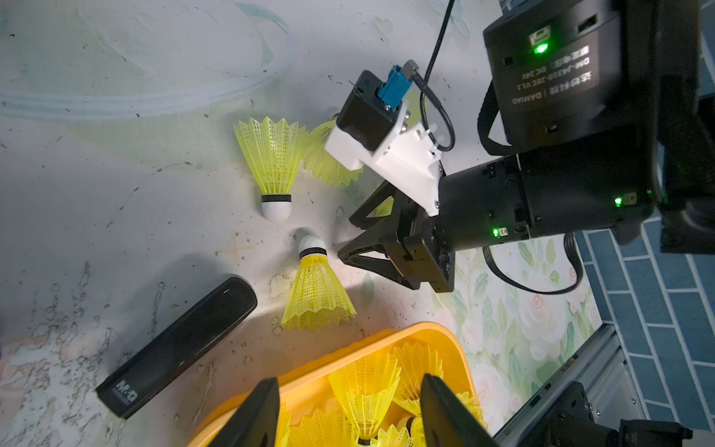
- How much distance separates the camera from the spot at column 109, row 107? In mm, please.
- 198 mm
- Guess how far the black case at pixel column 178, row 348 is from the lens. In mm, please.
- 159 mm
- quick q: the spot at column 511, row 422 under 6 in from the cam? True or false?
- False
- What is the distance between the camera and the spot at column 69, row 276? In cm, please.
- 17.0 cm
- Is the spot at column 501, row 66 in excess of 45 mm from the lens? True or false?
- True
